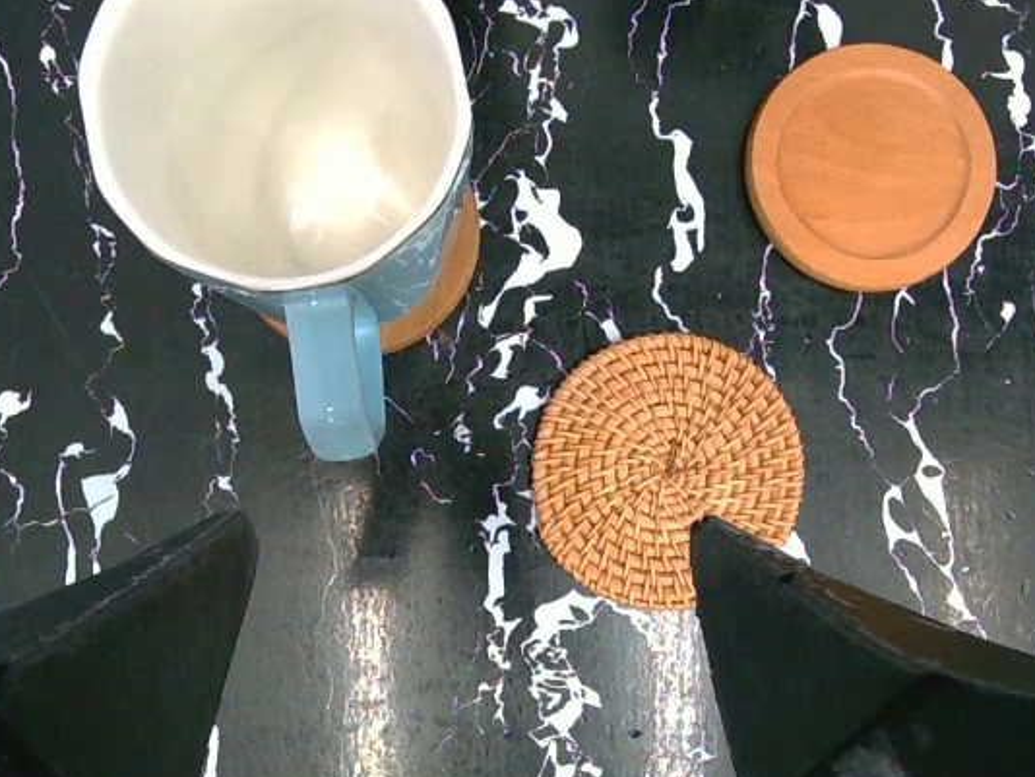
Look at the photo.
1. Which way across the photo must the wooden coaster at <871, 167> be dragged so that it reaches the light blue cup? Answer right or left. Format: JSON
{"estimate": "left"}
2. Is the wooden coaster at <871, 167> too wide for gripper fingers that max out at 1.6 inches? Format: JSON
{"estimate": true}
3. quick one: in the image, would the woven coaster at <669, 431> go down or up to get to the wooden coaster at <871, 167>? Format: JSON
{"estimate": "up"}
4. in the photo, does the light blue cup have to go down or up to get to the woven coaster at <669, 431>? Format: JSON
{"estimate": "down"}
5. Moving the woven coaster at <669, 431> toward the light blue cup: is that a move to the left or to the right in this view? Format: JSON
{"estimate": "left"}
